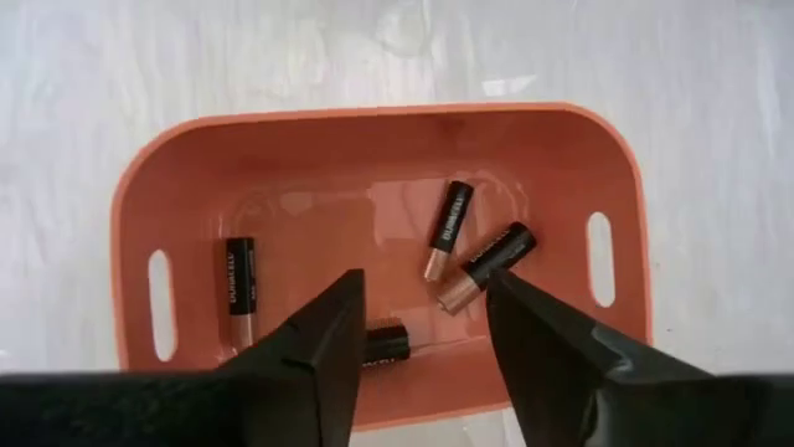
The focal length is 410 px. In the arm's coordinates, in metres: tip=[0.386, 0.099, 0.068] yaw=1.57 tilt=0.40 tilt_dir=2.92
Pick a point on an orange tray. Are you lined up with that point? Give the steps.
Orange tray: pixel (137, 198)
Where the gripper would land: (407, 273)
Offset right in the image ≈ -0.079 m
Offset up in the image ≈ 0.025 m
Image right, in the arm's axes = (cos(yaw), sin(yaw)) = (cos(1.57), sin(1.57)) = (0.001, 1.000)
Image up, in the arm's axes = (-sin(yaw), cos(yaw)) = (-1.000, 0.001)
Move = offset right × image right + offset up × image up = -0.079 × (0.001, 1.000) + 0.025 × (-1.000, 0.001) = (-0.025, -0.079) m
New position = tip + move = (0.386, 0.099) + (-0.025, -0.079) = (0.361, 0.020) m
Length of the move = √((-0.025)² + (-0.079)²) = 0.083 m
Lined up (within 0.02 m)? 0.083 ≥ 0.02, so no
